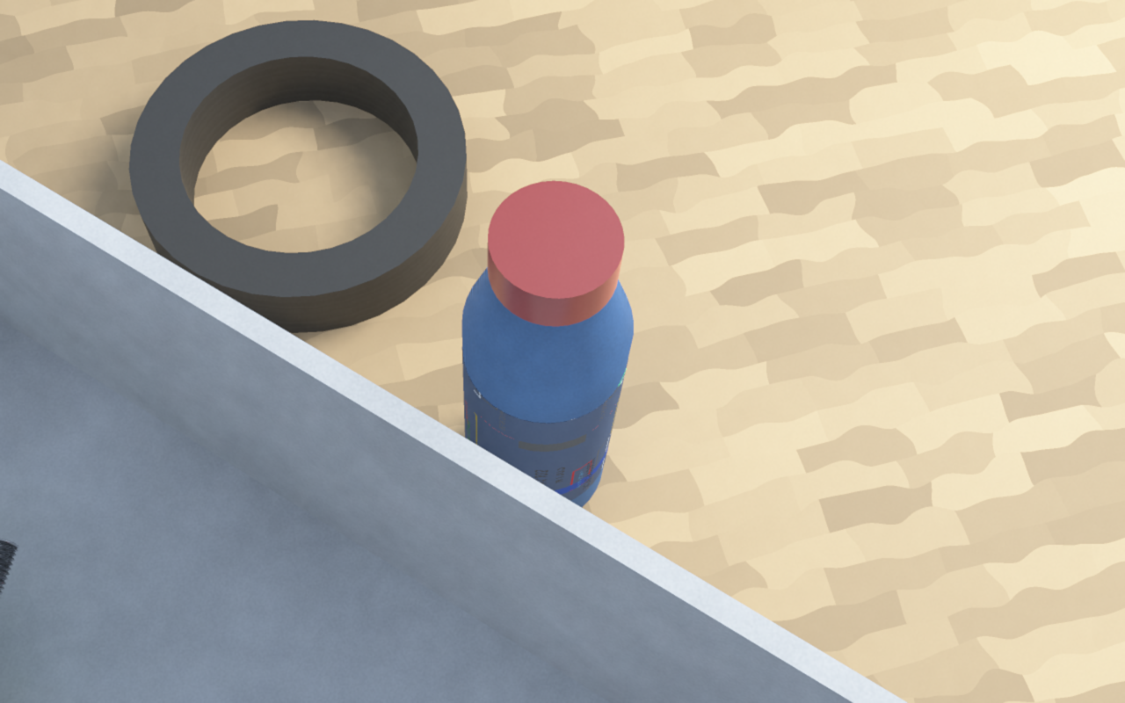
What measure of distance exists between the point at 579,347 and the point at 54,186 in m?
0.228

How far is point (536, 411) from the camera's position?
31.8 centimetres

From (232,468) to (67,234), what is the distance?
0.379 ft

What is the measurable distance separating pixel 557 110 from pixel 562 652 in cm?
19.9

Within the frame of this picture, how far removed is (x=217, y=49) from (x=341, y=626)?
19.7 centimetres

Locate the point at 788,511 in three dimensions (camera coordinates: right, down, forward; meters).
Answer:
(0.069, 0.049, 0.401)

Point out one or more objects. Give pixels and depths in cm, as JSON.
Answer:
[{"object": "bottle", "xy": [548, 337], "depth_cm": 29.7}]

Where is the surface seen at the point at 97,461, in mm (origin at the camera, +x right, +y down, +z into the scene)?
(-139, 33, 393)

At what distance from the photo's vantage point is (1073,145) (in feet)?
1.536

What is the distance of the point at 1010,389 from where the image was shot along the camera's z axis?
42.4 centimetres

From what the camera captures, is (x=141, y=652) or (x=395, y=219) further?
(x=395, y=219)

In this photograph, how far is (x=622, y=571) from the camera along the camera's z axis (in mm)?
270

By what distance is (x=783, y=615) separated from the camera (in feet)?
1.267

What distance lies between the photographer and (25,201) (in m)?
0.296

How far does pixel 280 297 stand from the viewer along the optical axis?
397mm

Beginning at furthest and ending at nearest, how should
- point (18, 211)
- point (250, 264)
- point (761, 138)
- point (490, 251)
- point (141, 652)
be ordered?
point (761, 138) → point (250, 264) → point (141, 652) → point (18, 211) → point (490, 251)

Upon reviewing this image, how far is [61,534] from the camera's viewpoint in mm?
382

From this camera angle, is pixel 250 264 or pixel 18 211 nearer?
pixel 18 211
